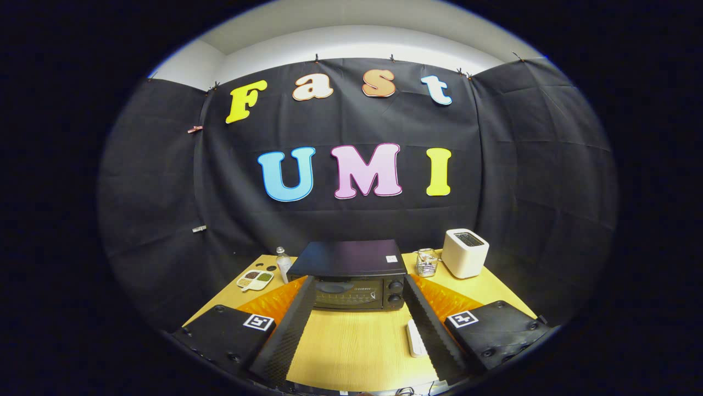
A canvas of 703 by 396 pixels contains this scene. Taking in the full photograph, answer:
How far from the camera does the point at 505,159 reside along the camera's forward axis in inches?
32.55

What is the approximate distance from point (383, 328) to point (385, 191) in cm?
72.7

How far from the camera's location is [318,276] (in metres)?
0.42

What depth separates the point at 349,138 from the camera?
87.0 cm

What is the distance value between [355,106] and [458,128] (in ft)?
2.07

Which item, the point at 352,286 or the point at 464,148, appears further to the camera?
the point at 464,148

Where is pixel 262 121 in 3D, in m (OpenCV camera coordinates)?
(-0.524, -0.534, 0.804)

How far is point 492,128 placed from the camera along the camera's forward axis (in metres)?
0.82

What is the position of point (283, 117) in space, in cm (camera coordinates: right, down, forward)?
(-39.6, -54.2, 81.1)

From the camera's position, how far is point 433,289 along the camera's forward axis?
10.8cm

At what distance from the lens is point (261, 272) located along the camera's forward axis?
675 millimetres

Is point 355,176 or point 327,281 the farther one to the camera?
point 355,176

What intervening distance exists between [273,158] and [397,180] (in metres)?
0.68

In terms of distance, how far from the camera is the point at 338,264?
0.47m

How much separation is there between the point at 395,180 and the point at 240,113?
1021 mm

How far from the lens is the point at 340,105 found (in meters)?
0.82

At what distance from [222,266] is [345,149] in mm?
1150

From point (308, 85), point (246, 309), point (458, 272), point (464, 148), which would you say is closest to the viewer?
point (246, 309)

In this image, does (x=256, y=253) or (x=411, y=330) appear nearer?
(x=411, y=330)

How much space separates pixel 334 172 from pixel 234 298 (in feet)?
2.72

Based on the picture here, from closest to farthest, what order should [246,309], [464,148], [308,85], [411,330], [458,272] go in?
[246,309] → [411,330] → [458,272] → [308,85] → [464,148]

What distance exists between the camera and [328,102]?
0.81 m

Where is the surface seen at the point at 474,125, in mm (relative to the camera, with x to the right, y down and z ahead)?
(765, -593, 874)
